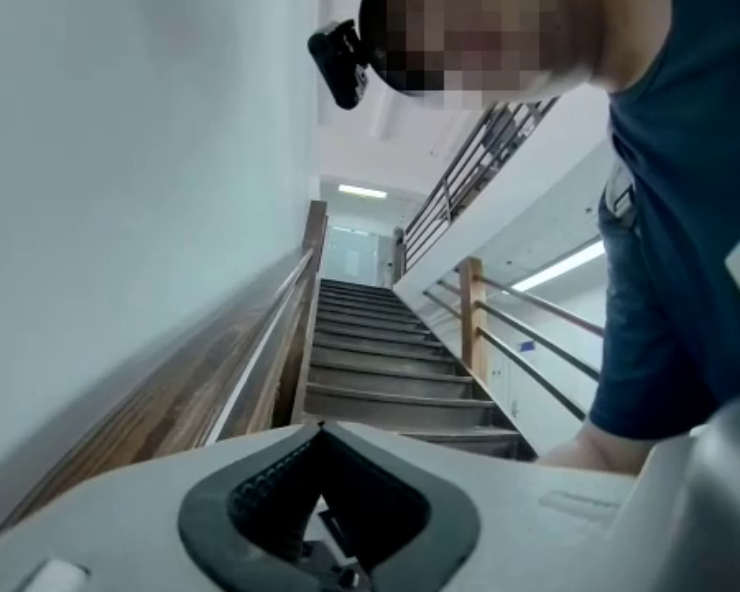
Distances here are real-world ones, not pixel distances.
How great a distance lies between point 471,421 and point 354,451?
61.18 inches

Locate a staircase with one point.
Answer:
(370, 354)

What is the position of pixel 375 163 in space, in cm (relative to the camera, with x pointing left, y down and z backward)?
(-15.4, -238.8, -422.4)

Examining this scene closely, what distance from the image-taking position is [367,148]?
421.1 centimetres

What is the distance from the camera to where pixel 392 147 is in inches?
166.21

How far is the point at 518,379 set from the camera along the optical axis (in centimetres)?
264.5

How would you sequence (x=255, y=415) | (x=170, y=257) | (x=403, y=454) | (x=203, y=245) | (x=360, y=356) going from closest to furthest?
(x=403, y=454), (x=170, y=257), (x=203, y=245), (x=255, y=415), (x=360, y=356)

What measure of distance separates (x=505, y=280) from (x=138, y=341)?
9.746 ft

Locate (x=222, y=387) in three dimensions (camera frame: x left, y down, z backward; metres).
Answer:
(0.138, 0.088, -0.201)

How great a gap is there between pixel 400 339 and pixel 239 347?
1.924 m

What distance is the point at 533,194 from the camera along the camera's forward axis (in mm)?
1406

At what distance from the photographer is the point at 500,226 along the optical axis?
1712mm

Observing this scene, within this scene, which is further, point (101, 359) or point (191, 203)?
point (191, 203)

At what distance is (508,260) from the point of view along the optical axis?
237.0 cm

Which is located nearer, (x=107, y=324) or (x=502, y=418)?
(x=107, y=324)

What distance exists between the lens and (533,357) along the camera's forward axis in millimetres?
2482

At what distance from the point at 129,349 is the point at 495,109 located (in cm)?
297.7

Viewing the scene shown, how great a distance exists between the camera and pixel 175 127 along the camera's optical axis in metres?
0.184
